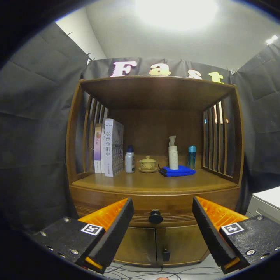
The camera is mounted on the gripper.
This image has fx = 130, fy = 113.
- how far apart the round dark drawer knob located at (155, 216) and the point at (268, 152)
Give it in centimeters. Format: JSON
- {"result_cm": 103.8}
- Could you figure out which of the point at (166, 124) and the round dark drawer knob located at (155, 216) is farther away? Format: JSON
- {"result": "point at (166, 124)"}
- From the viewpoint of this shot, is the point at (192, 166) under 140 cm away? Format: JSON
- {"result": true}
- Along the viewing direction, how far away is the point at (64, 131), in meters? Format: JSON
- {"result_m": 0.897}
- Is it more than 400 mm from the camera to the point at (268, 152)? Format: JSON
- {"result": true}
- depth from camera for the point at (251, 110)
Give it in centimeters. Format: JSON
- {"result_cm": 83.7}
